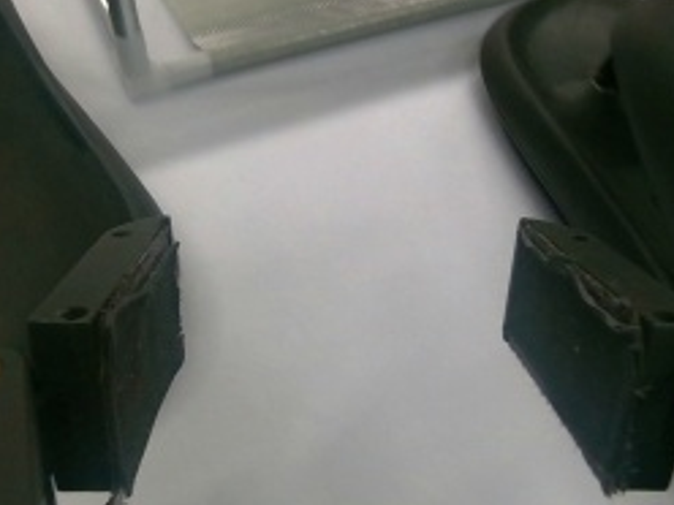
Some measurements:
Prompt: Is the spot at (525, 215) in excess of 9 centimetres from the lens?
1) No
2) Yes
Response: 2)

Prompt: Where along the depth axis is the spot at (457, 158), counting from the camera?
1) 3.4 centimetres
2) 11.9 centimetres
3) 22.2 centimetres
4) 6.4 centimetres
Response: 3)

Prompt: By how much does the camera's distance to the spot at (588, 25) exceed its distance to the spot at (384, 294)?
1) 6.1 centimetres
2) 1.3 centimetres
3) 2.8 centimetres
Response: 1)

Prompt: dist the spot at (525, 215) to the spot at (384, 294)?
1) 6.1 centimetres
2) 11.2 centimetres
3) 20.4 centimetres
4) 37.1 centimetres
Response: 1)

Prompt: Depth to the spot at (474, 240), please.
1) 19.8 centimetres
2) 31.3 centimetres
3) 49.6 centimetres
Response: 1)

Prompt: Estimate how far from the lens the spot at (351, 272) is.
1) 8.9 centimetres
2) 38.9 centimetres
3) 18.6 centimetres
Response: 3)

